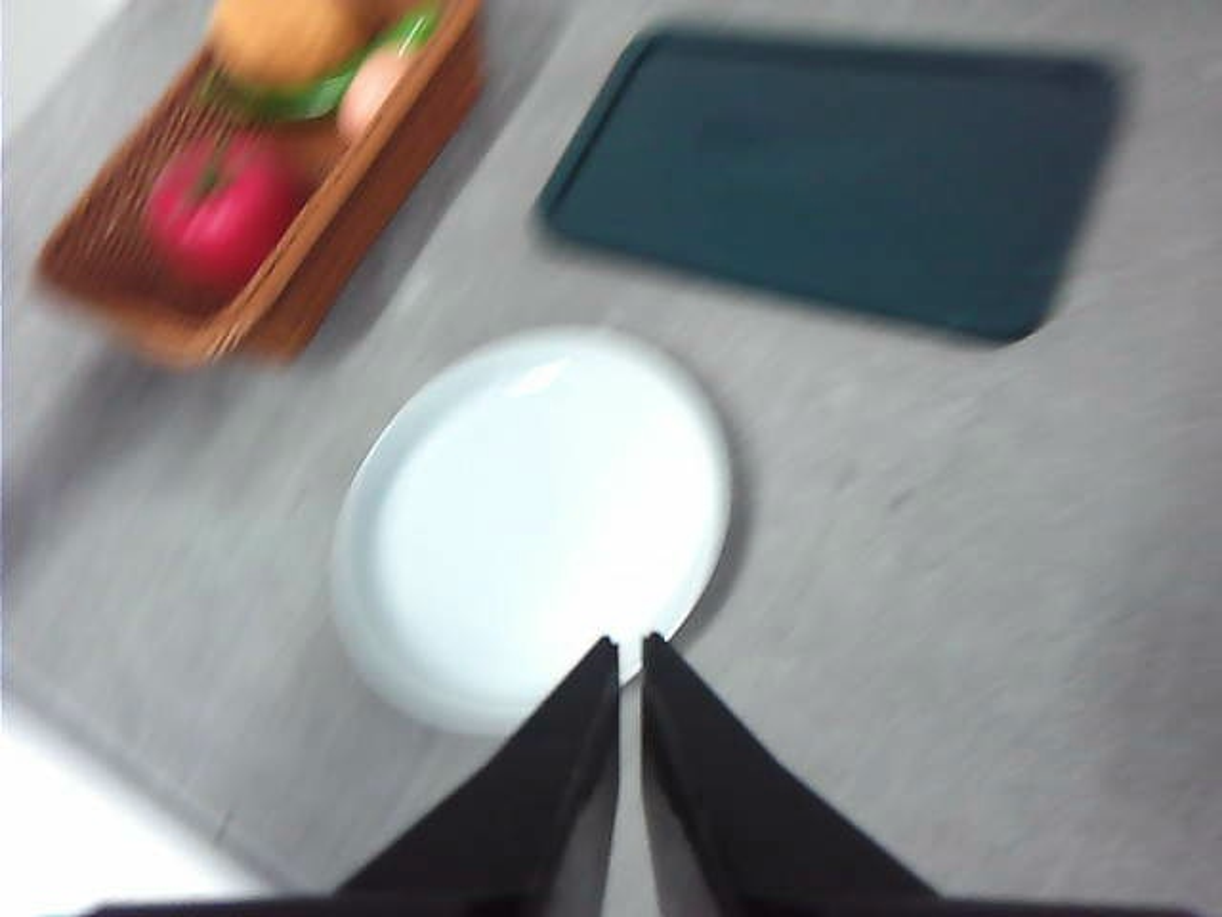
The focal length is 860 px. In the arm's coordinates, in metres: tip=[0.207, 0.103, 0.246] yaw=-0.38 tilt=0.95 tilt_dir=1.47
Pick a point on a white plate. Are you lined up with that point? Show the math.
White plate: at (535, 516)
Where the gripper would land if it went straight down: (849, 841)
Offset right in the image ≈ -0.124 m
Offset up in the image ≈ 0.139 m
Image right, in the arm's axes = (cos(yaw), sin(yaw)) = (cos(-0.38), sin(-0.38)) = (0.929, -0.371)
Image up, in the arm's axes = (-sin(yaw), cos(yaw)) = (0.371, 0.929)
Move = offset right × image right + offset up × image up = -0.124 × (0.929, -0.371) + 0.139 × (0.371, 0.929) = (-0.064, 0.175) m
New position = tip + move = (0.207, 0.103) + (-0.064, 0.175) = (0.143, 0.278) m
Distance to move = √((-0.064)² + 0.175²) = 0.186 m
Lined up (within 0.02 m)? 0.186 ≥ 0.02, so no
